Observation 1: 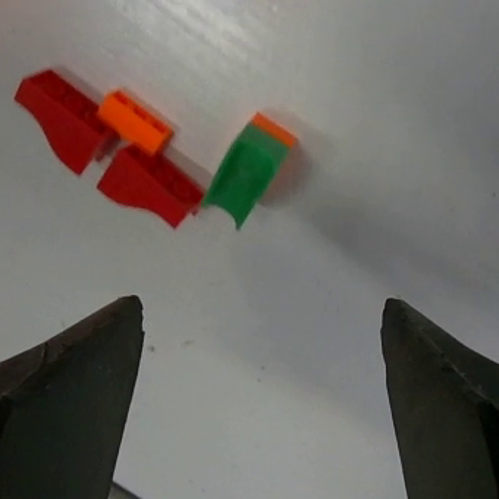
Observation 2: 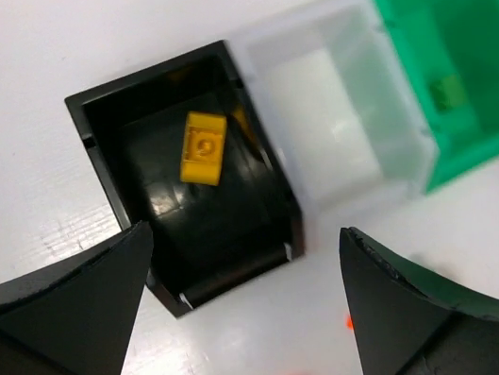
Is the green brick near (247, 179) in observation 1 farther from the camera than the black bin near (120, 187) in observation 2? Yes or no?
no

